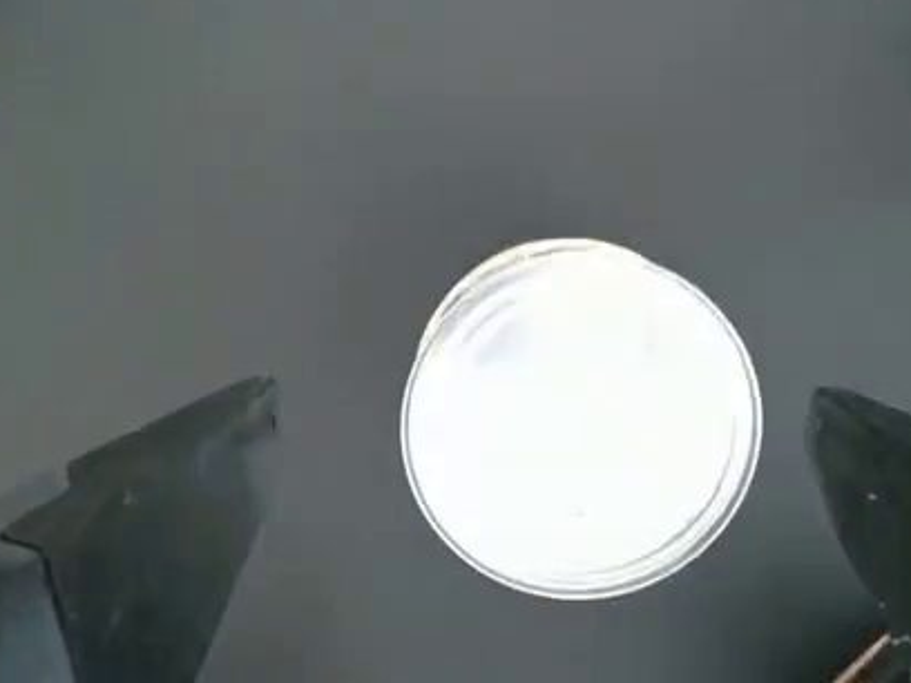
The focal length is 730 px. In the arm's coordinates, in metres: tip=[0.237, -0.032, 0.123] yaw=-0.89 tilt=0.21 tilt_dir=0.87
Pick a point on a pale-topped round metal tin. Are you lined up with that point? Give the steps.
Pale-topped round metal tin: pixel (581, 416)
Where the gripper would land: (532, 328)
Error right in the image: about 0.012 m
Error up in the image: about -0.021 m
Image right, in the arm's axes = (cos(yaw), sin(yaw)) = (cos(-0.89), sin(-0.89)) = (0.629, -0.777)
Image up, in the arm's axes = (-sin(yaw), cos(yaw)) = (0.777, 0.629)
Move = error right * image right + error up * image up = 0.012 * (0.629, -0.777) + (-0.021) * (0.777, 0.629) = (-0.009, -0.023) m
Goal = tip + move = (0.237, -0.032) + (-0.009, -0.023) = (0.228, -0.055) m
Length of the move = sqrt((-0.009)^2 + (-0.023)^2) = 0.025 m
Lined up (within 0.02 m)? 0.025 >= 0.02, so no
